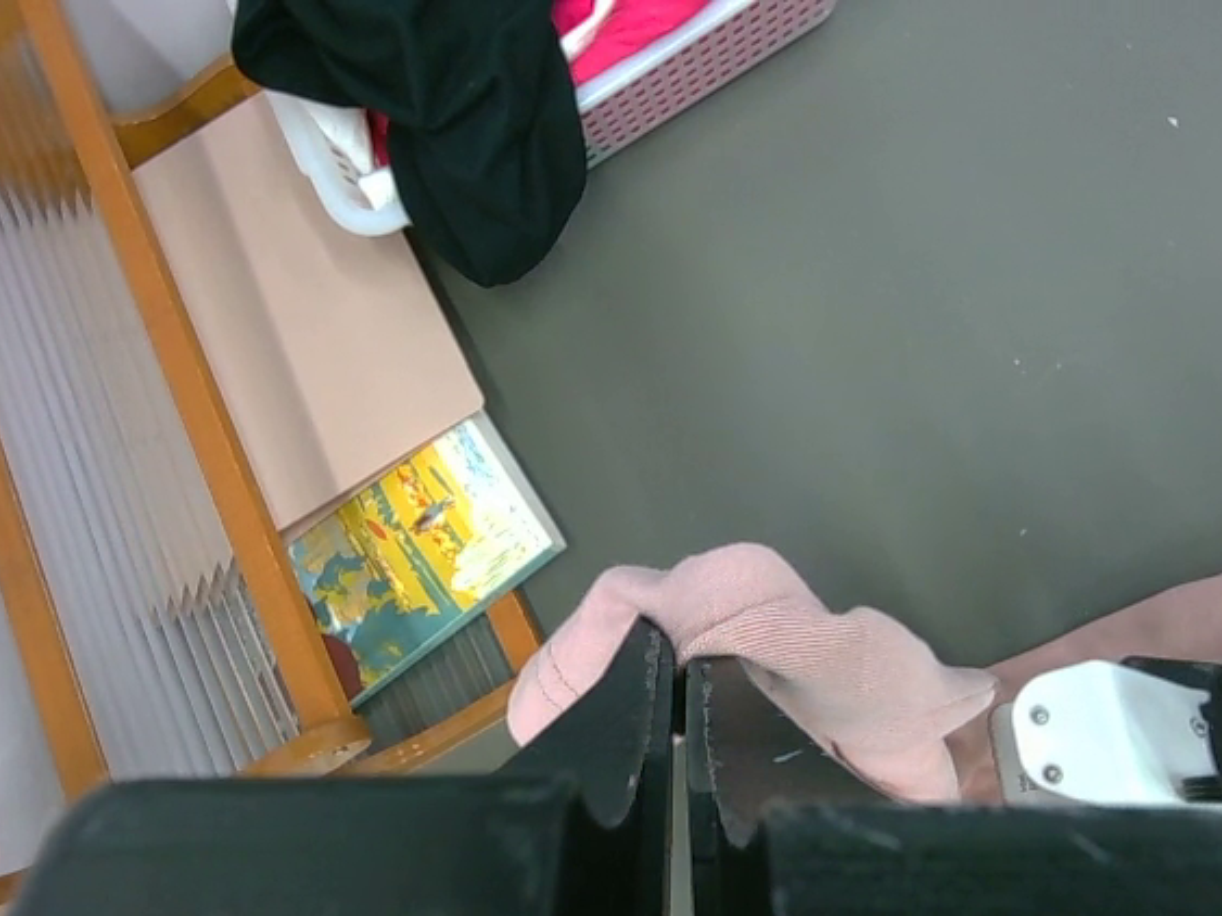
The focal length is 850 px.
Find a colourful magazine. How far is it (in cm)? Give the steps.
Location: (450, 530)
Edge pixels: (367, 486), (466, 622)
Span in the image = √((466 − 367)² + (622 − 486)²) = 168 px
Real span ≈ 10.1 cm
Distance from the camera = focal length × real span ÷ span in the image = 850 × 10.1 ÷ 168 = 51.1 cm
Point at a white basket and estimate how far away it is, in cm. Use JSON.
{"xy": [730, 37], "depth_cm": 45.9}
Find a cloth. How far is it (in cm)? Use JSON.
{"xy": [469, 77], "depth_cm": 38.5}
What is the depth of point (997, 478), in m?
0.454
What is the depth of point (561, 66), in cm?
40.6
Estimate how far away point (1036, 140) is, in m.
0.473
